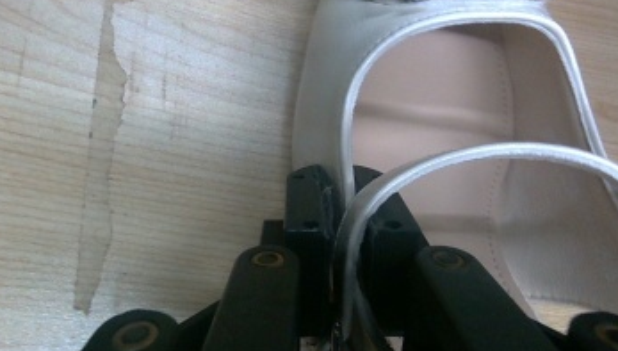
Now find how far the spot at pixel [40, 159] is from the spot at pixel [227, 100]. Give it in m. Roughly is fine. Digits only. 0.06
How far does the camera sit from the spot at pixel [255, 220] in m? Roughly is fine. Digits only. 0.13
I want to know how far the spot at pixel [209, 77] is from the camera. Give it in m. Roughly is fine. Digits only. 0.13
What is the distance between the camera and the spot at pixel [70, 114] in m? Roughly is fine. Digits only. 0.11
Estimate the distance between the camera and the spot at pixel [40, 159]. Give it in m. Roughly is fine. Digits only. 0.11
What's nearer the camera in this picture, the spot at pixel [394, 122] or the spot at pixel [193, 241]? spot at pixel [193, 241]
